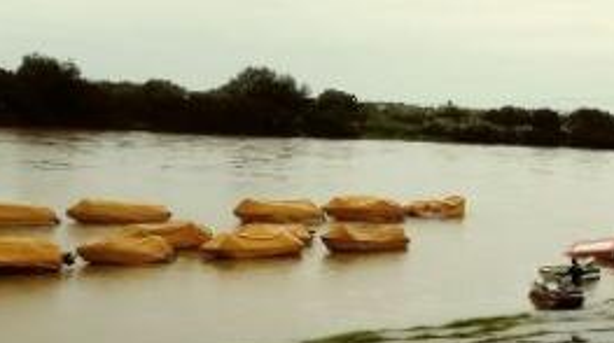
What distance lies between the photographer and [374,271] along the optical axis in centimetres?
3951

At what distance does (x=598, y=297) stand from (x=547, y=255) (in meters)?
14.1

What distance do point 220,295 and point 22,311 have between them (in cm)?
620

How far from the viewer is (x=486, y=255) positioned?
46.4m

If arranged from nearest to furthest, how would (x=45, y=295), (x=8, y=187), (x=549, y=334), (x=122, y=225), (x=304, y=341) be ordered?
(x=549, y=334)
(x=304, y=341)
(x=45, y=295)
(x=122, y=225)
(x=8, y=187)

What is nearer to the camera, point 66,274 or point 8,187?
point 66,274

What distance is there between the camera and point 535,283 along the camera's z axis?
32882mm

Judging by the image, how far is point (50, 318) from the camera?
28245 mm

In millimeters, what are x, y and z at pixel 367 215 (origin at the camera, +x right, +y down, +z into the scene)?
(3163, 2296, 56348)

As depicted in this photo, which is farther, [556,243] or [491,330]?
[556,243]

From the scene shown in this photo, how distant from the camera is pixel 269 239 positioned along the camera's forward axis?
135 feet

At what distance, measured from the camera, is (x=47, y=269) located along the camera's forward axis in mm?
35496

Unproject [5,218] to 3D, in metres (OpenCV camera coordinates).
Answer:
(-12.78, 1.98, 46.98)

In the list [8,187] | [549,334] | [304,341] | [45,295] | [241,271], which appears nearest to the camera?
[549,334]

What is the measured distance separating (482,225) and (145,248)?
27.2 m

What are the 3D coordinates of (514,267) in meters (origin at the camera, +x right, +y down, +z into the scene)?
(8.14, 3.75, 42.35)

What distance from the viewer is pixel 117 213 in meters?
50.1

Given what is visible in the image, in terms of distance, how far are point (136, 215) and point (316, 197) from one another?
79.3 ft

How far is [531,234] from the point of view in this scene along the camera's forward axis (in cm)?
5663

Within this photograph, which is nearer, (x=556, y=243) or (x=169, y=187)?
(x=556, y=243)

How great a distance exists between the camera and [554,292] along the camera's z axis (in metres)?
30.6

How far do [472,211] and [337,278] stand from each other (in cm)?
3374

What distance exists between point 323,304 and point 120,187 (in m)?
40.5
